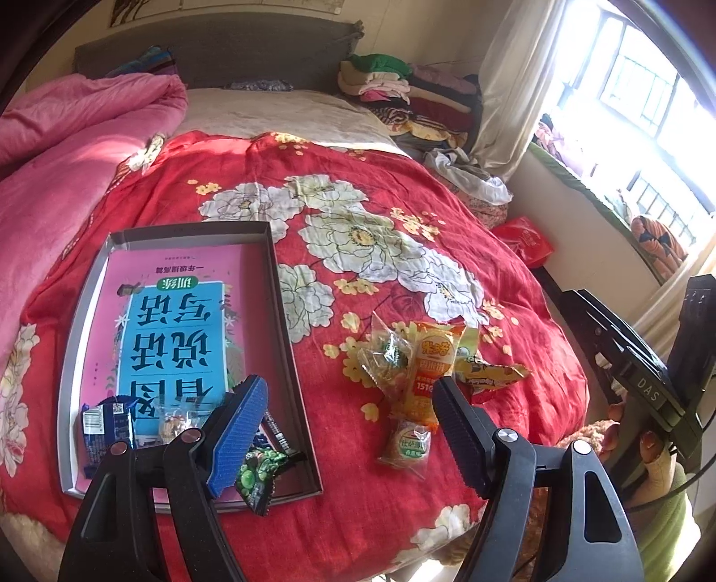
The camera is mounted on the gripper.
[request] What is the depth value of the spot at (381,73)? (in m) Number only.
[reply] 1.21
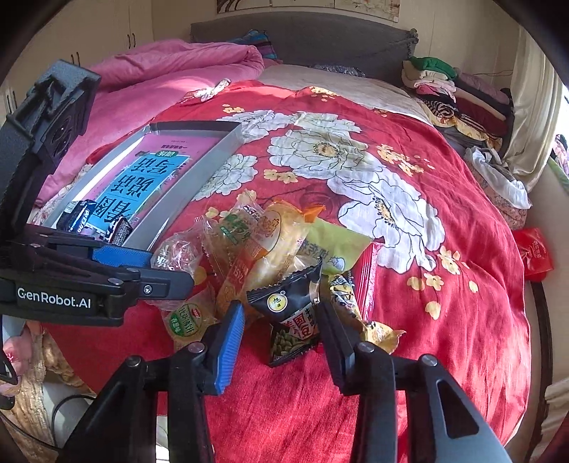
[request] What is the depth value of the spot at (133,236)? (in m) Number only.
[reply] 0.16
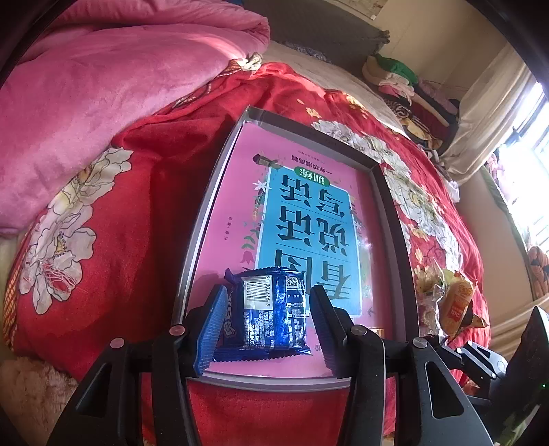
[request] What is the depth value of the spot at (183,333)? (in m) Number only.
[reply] 0.07
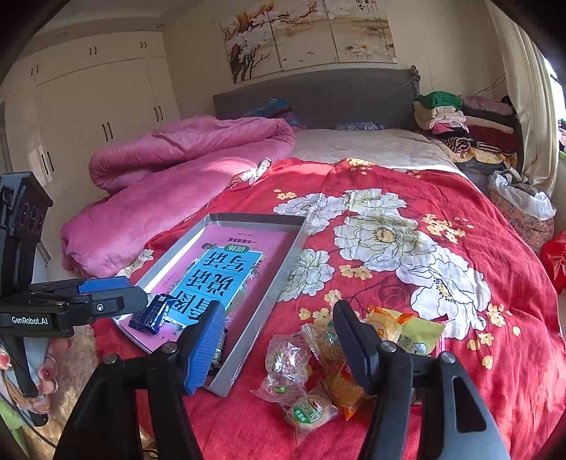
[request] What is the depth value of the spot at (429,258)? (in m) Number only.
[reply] 0.25
